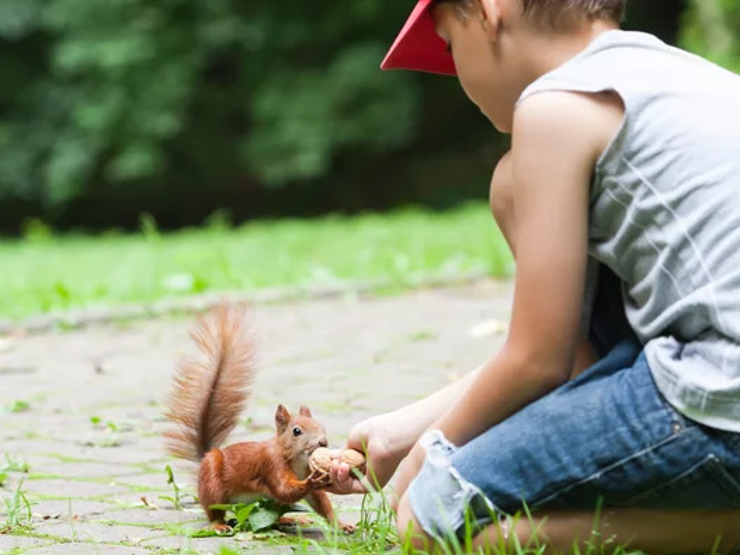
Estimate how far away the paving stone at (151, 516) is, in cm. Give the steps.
Endpoints: (96, 519), (205, 516)
Real size ≈ 24.6 cm
Apparent size = sqrt((205 - 96)^2 + (519 - 516)^2) = 109 px
Focal length ≈ 1290 px
Depth = focal length * real size / apparent size = 1290 * 24.6 / 109 = 291.1 cm
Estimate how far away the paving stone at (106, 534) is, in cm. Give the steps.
Endpoints: (36, 529), (162, 536)
Real size ≈ 27.0 cm
Apparent size = sqrt((162 - 36)^2 + (536 - 529)^2) = 126 px
Depth = focal length * real size / apparent size = 1290 * 27.0 / 126 = 276.4 cm
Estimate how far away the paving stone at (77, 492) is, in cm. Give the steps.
Endpoints: (24, 489), (118, 490)
Real size ≈ 23.5 cm
Apparent size = sqrt((118 - 24)^2 + (490 - 489)^2) = 94 px
Depth = focal length * real size / apparent size = 1290 * 23.5 / 94 = 322.5 cm
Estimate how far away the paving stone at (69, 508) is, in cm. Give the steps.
Endpoints: (31, 501), (112, 501)
Real size ≈ 19.0 cm
Apparent size = 112 - 31 = 81 px
Depth = focal length * real size / apparent size = 1290 * 19.0 / 81 = 302.6 cm
